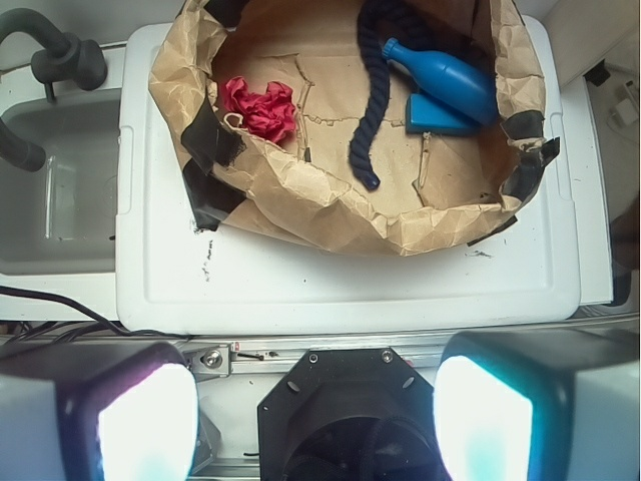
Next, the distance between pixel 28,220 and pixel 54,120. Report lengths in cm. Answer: 10.4 centimetres.
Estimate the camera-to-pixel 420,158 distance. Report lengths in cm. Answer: 29.0 centimetres.
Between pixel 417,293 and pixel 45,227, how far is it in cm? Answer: 35.4 centimetres.
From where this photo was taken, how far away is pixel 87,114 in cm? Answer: 31.0 centimetres.
